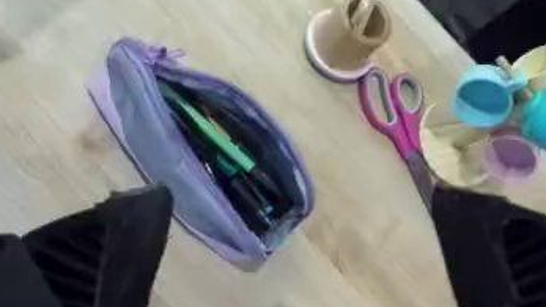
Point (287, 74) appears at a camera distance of 58.9 centimeters.
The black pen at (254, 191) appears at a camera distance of 49.8 centimeters.
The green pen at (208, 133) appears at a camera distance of 49.2 centimeters.
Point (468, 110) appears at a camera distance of 55.8 centimeters.
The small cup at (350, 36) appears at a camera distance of 54.6 centimeters.
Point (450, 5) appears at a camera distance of 189.5 centimeters.
